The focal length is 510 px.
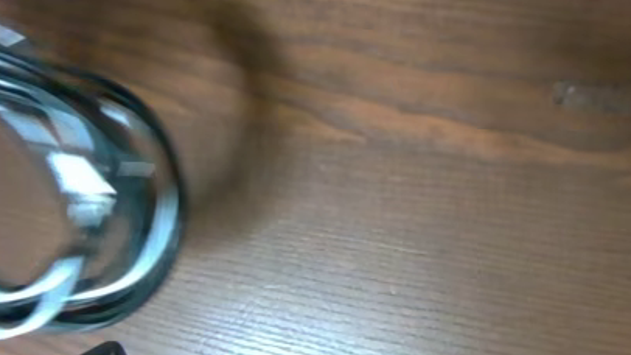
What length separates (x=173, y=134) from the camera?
0.320m

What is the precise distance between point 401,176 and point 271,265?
0.303 ft

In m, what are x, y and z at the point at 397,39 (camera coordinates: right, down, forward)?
(0.047, -0.079, 0.291)

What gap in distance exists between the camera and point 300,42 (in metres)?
0.305

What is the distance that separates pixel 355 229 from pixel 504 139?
0.098 m

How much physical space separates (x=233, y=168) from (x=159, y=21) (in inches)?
4.09

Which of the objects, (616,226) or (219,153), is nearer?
(616,226)

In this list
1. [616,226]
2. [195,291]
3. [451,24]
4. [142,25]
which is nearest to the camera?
[616,226]

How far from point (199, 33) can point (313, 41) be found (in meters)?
0.071

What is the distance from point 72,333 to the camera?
32.6 centimetres

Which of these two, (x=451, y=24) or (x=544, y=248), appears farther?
(x=451, y=24)

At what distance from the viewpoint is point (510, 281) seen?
265 mm

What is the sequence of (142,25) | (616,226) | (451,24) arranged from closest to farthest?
(616,226) < (451,24) < (142,25)

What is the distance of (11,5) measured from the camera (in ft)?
1.160

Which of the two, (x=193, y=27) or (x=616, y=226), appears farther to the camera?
(x=193, y=27)

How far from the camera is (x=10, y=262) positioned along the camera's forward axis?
34.0 centimetres

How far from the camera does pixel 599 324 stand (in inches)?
9.91

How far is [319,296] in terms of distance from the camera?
0.290 metres

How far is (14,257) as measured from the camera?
34.0 cm

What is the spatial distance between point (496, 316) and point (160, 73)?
0.245 metres

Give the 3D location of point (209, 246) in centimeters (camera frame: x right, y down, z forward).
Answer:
(-6.3, 4.2, 30.9)

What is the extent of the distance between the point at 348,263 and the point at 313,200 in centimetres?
4.2

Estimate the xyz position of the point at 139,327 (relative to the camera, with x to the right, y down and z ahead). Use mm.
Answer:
(-107, 92, 316)
